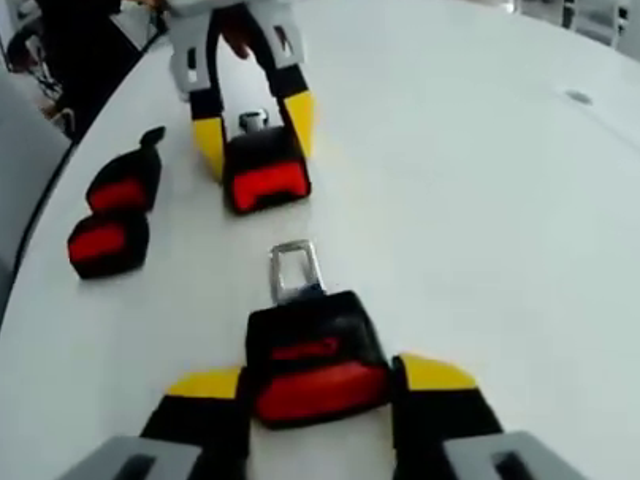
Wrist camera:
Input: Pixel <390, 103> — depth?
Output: 29.7 cm.
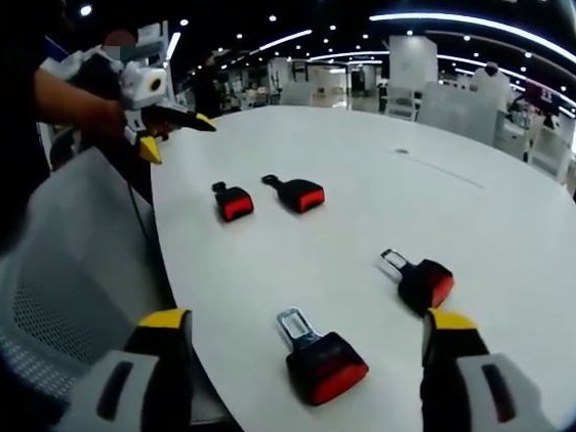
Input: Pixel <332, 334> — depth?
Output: 14.4 cm.
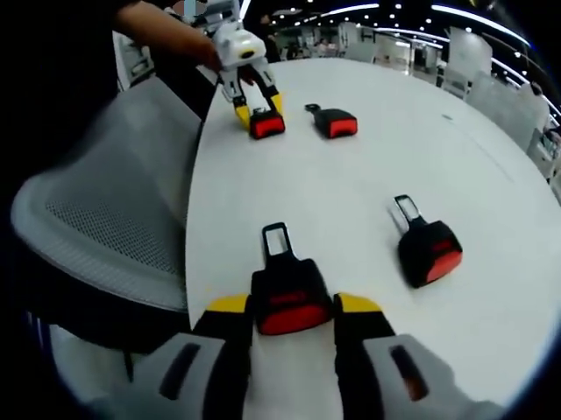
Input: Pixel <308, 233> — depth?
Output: 15.8 cm.
